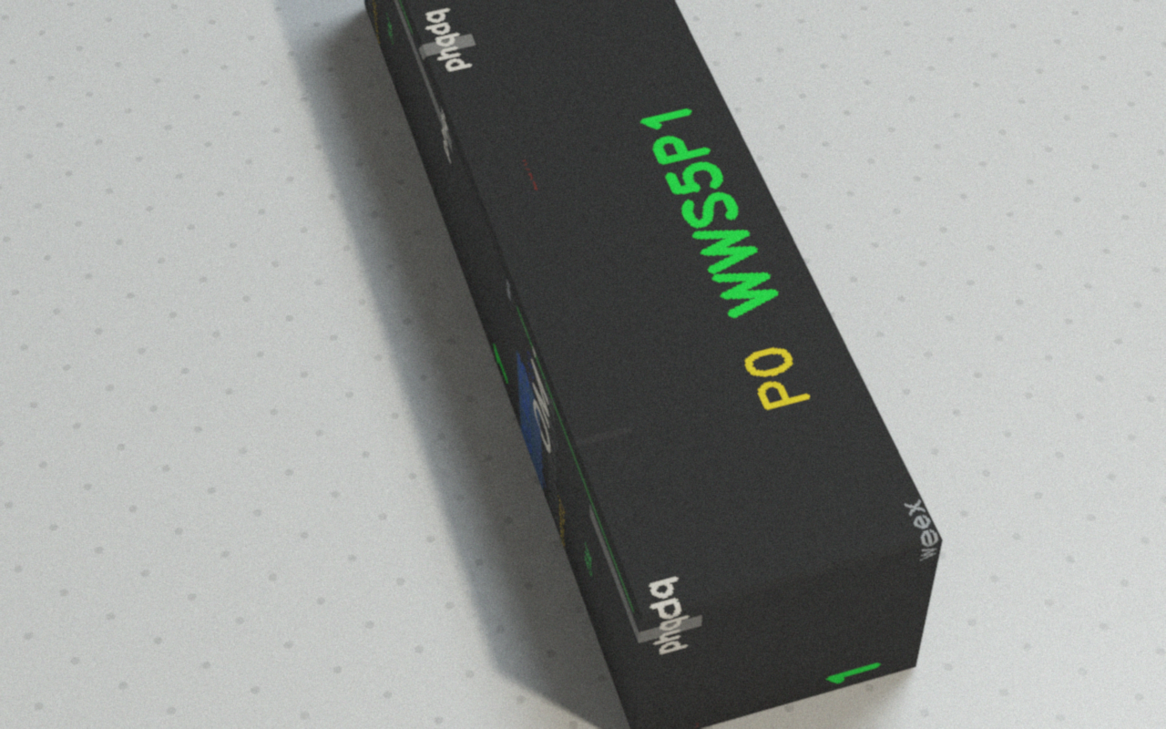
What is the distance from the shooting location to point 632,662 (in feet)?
1.145

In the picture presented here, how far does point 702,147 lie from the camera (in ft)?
1.296

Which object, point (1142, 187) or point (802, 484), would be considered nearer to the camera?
point (802, 484)

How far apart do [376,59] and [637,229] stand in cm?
10.8

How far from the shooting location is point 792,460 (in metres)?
0.352

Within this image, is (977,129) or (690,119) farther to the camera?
(977,129)

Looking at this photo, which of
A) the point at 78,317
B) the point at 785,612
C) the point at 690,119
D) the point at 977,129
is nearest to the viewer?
the point at 785,612

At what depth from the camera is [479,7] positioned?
41.8cm

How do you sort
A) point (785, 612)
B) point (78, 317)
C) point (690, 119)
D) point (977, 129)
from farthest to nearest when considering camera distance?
point (977, 129) > point (78, 317) > point (690, 119) > point (785, 612)

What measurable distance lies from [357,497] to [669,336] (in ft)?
0.225

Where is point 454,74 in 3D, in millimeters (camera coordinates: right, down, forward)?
(-24, -53, 407)

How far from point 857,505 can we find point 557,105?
0.100 m

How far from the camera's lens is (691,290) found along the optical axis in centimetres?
37.4

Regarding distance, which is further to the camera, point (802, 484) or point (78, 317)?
point (78, 317)

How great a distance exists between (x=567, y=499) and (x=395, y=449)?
0.046 metres

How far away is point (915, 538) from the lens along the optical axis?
343 mm

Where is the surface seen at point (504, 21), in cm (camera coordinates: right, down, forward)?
(-1.5, -6.4, 41.5)

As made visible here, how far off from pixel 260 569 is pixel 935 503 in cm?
12.0

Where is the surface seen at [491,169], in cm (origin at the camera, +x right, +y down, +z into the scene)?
(-1.6, -3.4, 39.2)

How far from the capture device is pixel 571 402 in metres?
0.360

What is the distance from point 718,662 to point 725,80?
0.154 m

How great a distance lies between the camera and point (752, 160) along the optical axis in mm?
393

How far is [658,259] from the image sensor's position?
0.379m
